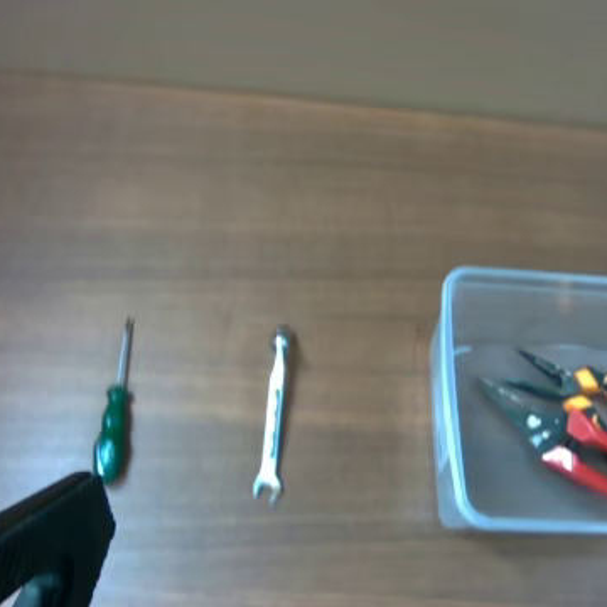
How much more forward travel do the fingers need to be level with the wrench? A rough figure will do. Approximately 24 cm
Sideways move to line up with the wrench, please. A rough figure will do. Left by 8 cm
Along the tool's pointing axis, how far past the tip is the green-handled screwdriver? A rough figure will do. Approximately 25 cm
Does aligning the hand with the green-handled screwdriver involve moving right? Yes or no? No
